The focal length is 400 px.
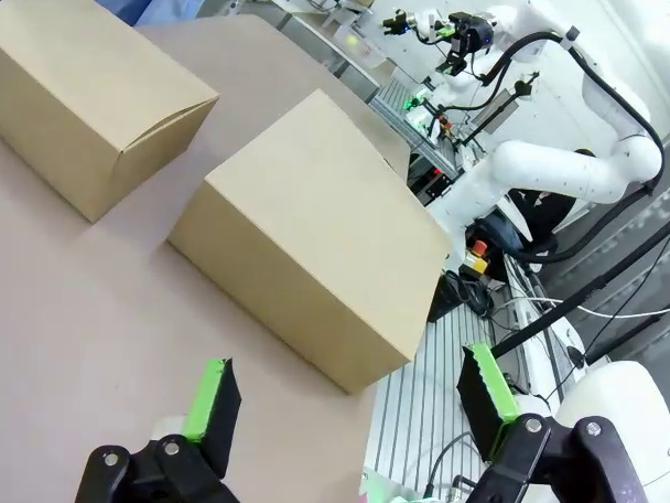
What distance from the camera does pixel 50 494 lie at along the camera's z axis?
0.550 ft

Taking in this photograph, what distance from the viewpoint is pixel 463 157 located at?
2.154 metres

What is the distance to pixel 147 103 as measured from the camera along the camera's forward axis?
1.006 feet

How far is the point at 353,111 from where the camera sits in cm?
94.2

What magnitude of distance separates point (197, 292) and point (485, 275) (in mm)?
1085

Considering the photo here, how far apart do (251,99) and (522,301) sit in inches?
36.43

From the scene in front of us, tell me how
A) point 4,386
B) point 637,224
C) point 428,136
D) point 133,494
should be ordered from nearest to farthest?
point 133,494 < point 4,386 < point 428,136 < point 637,224

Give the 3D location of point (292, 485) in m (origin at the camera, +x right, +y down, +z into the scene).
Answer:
(-0.034, 0.192, 0.289)

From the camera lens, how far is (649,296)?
217.5 cm

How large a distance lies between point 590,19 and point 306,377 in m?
3.417

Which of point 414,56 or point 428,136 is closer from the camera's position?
point 428,136

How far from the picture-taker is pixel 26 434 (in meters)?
0.180

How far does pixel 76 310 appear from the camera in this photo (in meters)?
0.256

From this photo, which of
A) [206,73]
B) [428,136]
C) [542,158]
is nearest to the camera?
[206,73]

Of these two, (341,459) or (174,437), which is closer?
(174,437)

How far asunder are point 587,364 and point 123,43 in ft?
5.316

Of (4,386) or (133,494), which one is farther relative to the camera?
(4,386)

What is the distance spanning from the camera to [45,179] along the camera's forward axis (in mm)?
290

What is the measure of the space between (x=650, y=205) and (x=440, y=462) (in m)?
2.972

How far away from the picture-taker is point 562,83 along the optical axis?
8.590ft

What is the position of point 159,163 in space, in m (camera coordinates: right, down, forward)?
(-0.185, -0.093, 0.388)

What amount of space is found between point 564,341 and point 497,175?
68.2 centimetres

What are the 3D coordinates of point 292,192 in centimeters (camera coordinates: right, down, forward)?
(-3.9, -5.5, 36.8)
